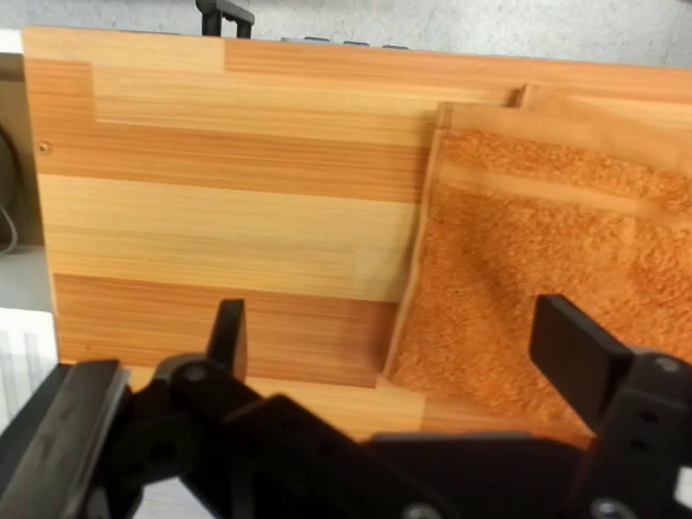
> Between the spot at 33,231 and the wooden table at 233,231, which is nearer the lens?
The wooden table at 233,231
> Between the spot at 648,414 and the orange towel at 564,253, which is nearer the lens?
The spot at 648,414
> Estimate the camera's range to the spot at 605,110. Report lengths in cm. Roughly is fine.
28 cm
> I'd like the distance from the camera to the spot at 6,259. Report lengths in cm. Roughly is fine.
37 cm
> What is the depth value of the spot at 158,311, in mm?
314 mm
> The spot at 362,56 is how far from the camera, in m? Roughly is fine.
0.27 m
